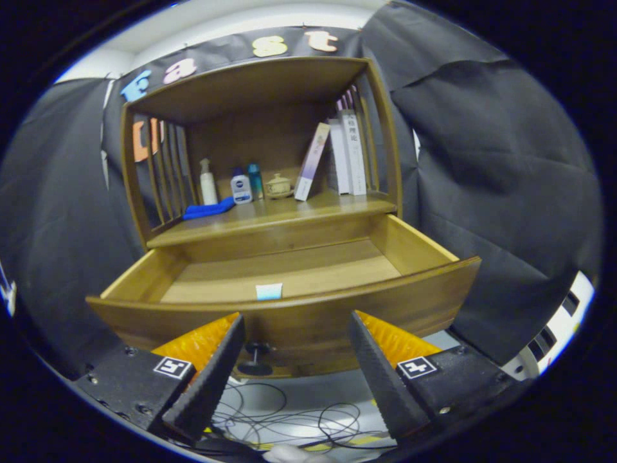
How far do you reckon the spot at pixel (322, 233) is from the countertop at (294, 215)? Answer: 111 mm
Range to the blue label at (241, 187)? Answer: 623 mm
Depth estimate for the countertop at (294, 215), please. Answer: 409 mm
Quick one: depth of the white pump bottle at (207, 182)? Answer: 601 mm
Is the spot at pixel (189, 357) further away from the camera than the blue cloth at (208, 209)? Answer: no
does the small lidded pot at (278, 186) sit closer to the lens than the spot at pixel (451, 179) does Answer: yes
